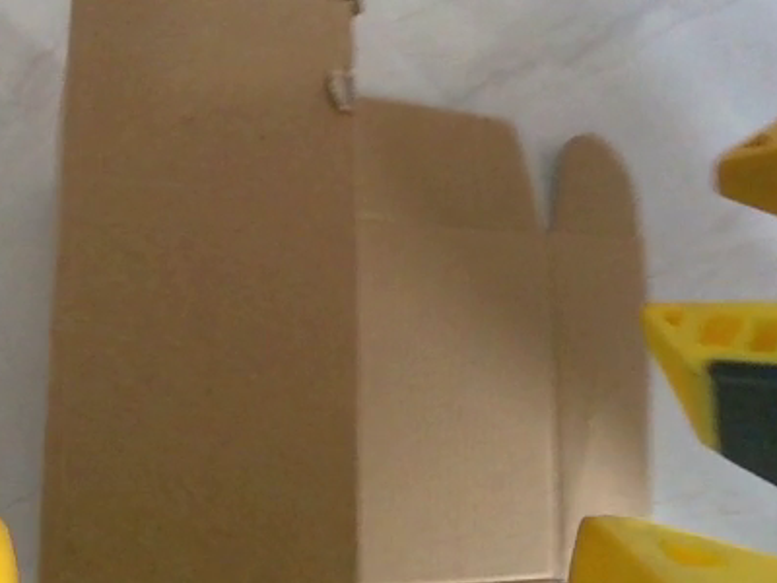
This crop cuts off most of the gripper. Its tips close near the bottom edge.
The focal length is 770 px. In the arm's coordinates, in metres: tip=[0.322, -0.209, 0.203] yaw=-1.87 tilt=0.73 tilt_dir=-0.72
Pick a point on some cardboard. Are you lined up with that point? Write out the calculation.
Cardboard: pixel (243, 548)
Going straight down, the gripper lands at: (239, 535)
Error right in the image: about 0.001 m
Error up in the image: about -0.003 m
Image right, in the arm's axes = (cos(yaw), sin(yaw)) = (cos(-1.87), sin(-1.87)) = (-0.295, -0.956)
Image up, in the arm's axes = (-sin(yaw), cos(yaw)) = (0.956, -0.295)
Move = error right * image right + error up * image up = 0.001 * (-0.295, -0.956) + (-0.003) * (0.956, -0.295) = (-0.003, 0.000) m
Goal = tip + move = (0.322, -0.209) + (-0.003, 0.000) = (0.319, -0.209) m
Distance to move = sqrt((-0.003)^2 + 0.000^2) = 0.003 m
Lined up (within 0.02 m)? 0.003 < 0.02, so yes
